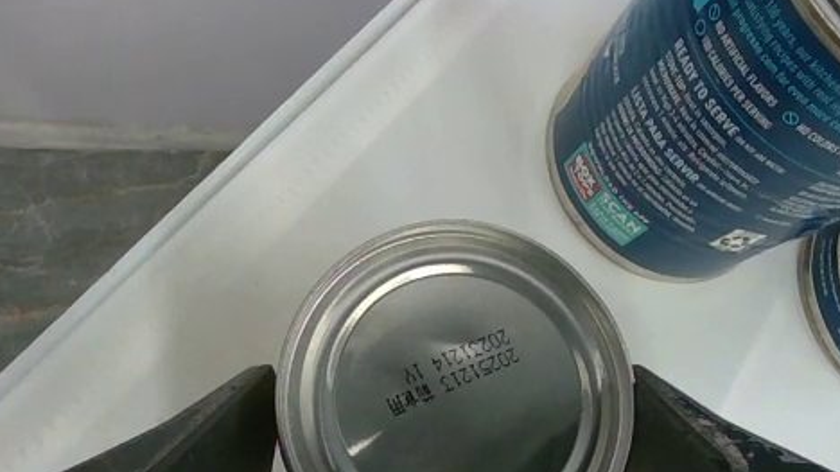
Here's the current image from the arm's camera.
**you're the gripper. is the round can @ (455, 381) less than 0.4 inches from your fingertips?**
No.

